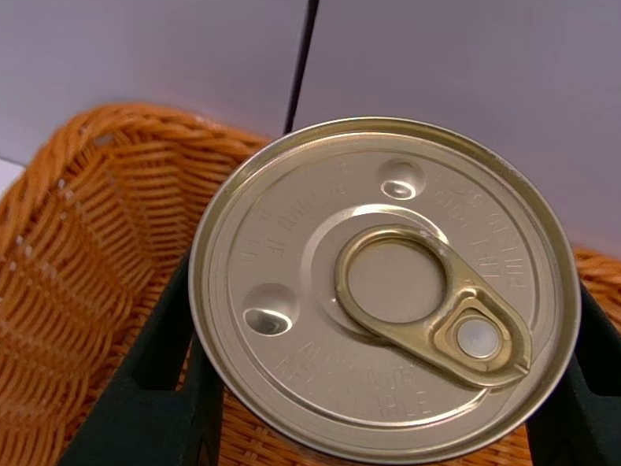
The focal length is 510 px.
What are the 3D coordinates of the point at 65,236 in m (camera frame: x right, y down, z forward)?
(-0.096, 0.002, 0.202)

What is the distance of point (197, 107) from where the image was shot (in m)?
0.22

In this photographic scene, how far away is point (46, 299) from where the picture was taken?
0.652 ft

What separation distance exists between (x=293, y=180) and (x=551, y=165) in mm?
142

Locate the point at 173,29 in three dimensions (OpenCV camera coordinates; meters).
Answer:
(-0.051, -0.075, 0.193)

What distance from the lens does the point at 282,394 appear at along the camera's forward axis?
7.8cm

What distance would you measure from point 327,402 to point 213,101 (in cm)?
16.8

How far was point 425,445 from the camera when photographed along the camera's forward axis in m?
0.07

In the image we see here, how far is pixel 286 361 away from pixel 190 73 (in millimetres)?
159

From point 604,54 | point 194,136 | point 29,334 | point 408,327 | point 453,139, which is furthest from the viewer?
point 194,136

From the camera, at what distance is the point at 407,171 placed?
99 millimetres

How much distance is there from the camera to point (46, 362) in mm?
203

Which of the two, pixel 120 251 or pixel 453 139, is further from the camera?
pixel 120 251

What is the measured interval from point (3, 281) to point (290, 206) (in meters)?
0.14

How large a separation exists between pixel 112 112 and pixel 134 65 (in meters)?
0.02

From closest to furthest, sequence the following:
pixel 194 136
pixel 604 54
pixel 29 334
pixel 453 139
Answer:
pixel 453 139 < pixel 604 54 < pixel 29 334 < pixel 194 136

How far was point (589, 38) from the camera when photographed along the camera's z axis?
0.15m

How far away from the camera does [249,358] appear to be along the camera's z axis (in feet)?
0.27

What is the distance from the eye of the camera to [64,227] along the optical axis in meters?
0.20

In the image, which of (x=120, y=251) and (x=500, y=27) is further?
(x=120, y=251)

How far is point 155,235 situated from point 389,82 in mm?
129

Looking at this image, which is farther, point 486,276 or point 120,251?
point 120,251

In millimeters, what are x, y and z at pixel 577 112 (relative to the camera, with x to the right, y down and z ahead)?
(93, -42, 177)
